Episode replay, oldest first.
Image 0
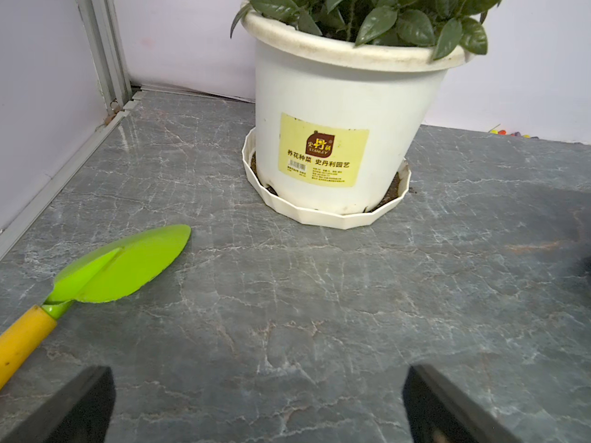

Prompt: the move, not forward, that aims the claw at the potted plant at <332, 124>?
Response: Shift 5.4 cm right and 3.9 cm up.

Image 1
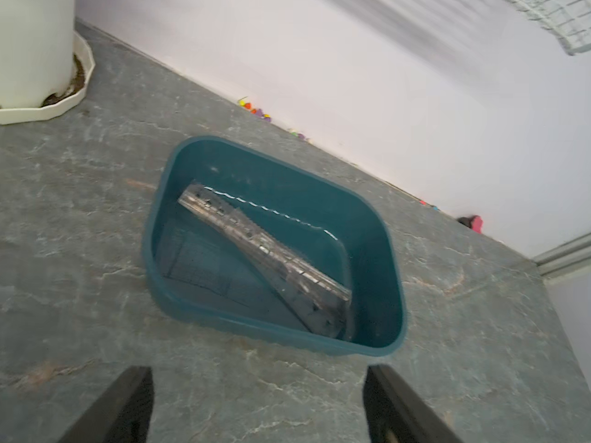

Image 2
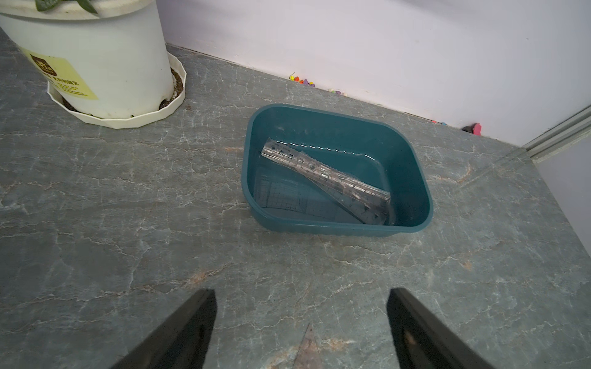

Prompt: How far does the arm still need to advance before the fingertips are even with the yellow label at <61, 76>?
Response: 18.4 cm.

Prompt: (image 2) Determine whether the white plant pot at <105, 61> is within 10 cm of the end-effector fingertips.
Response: No.

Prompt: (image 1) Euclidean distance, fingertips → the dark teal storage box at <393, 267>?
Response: About 26.5 cm straight-line.

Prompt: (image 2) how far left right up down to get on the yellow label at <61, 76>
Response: That's 25.4 cm left and 8.2 cm up.

